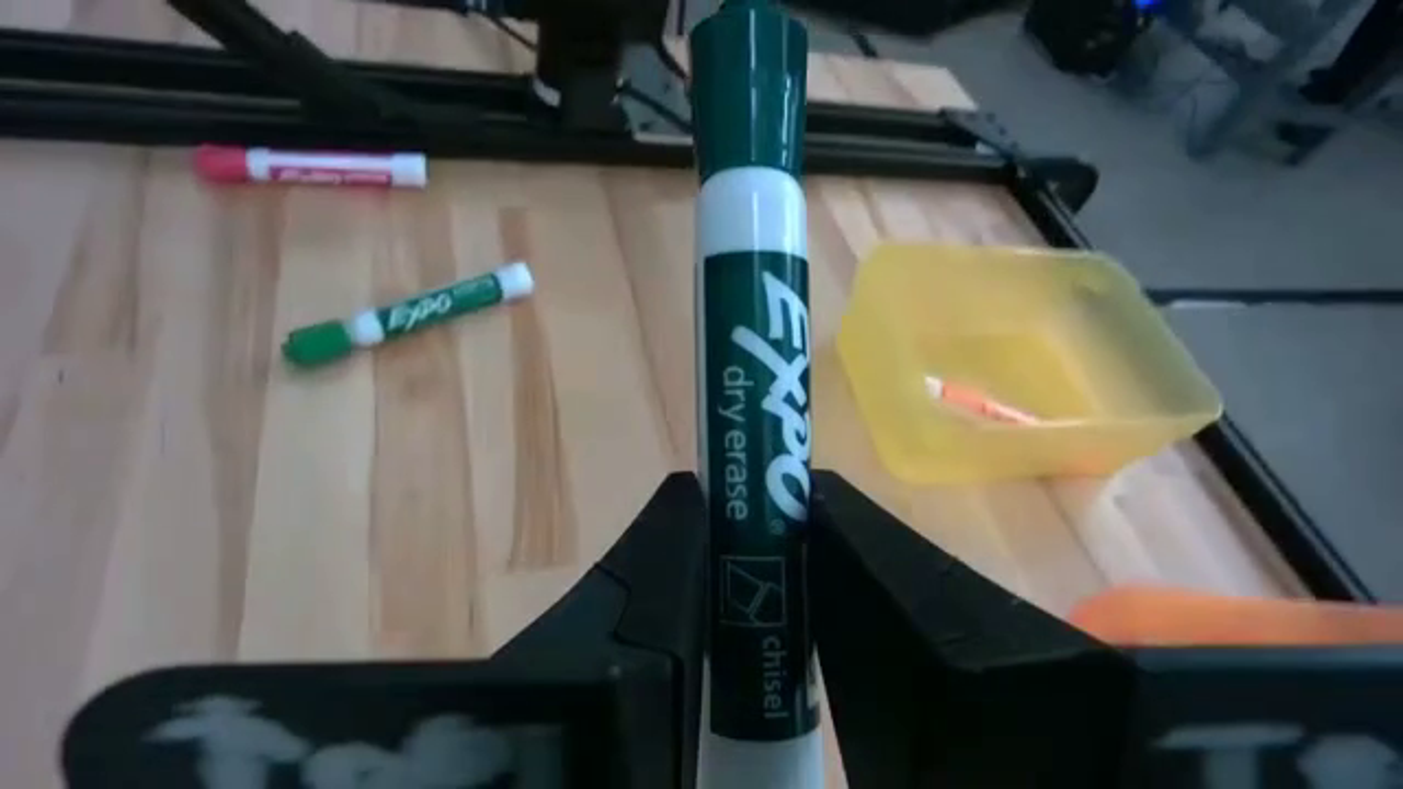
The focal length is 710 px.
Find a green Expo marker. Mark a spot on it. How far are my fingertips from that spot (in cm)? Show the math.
Where the fingertips would meet: at (767, 510), depth ≈ 10.9 cm
Green Expo marker: at (753, 329), depth ≈ 9.4 cm
Forward = object depth - fingertip depth = 9.4 - 10.9 = -1.5 cm
Right of the fingertips ≈ -0.3 cm
Down from the fingertips ≈ -2.6 cm
Distance = sqrt(forward^2 + right^2 + down^2) = sqrt((-1.5)^2 + (-0.3)^2 + (-2.6)^2) = 3.0 cm
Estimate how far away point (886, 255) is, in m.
0.400
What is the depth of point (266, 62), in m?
0.383
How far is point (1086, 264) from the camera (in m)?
0.445
